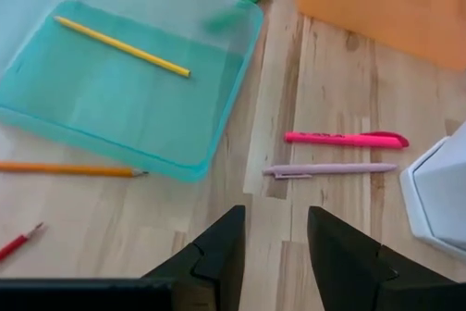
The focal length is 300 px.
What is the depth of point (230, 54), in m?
0.350
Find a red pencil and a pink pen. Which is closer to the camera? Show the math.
Red pencil: at (15, 244), depth ≈ 25.5 cm
Pink pen: at (282, 171), depth ≈ 30.6 cm
Comparison: 25.5 < 30.6
Closer: red pencil
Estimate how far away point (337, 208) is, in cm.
30.4
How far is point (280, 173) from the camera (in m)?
0.307
